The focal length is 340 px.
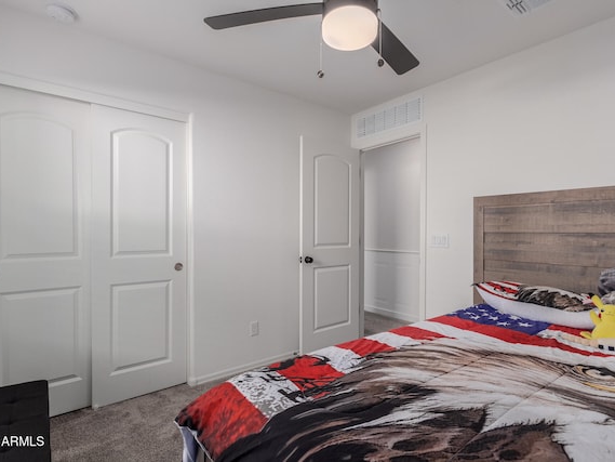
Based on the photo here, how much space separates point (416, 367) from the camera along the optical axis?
1.14 meters

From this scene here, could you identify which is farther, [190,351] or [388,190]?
[388,190]

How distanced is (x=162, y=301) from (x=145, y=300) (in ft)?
0.39

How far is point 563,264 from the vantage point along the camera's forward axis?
7.02ft

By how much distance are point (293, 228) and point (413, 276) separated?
202 cm

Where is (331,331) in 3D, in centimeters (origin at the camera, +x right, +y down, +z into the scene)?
(23, 97, 329)

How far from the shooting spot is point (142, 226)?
7.98 ft

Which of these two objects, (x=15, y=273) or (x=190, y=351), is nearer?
(x=15, y=273)

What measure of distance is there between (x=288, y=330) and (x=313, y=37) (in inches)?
94.2

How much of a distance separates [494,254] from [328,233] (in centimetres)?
143

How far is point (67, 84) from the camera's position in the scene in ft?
7.05

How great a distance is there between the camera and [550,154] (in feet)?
7.24

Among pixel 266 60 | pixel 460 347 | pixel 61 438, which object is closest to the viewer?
pixel 460 347

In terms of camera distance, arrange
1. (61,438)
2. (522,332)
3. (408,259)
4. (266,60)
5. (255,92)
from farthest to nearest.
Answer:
1. (408,259)
2. (255,92)
3. (266,60)
4. (61,438)
5. (522,332)

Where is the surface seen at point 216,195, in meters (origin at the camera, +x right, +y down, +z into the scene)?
(-0.73, -0.29, 2.73)

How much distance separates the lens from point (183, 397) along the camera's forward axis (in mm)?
2419

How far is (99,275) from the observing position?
2285mm

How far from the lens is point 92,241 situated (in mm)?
2248

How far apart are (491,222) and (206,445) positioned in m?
2.32

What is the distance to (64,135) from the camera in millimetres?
2180

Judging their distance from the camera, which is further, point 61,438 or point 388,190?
point 388,190

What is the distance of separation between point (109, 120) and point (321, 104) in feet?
6.17

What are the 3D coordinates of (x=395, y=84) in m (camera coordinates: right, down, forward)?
(0.75, -1.24, 2.88)
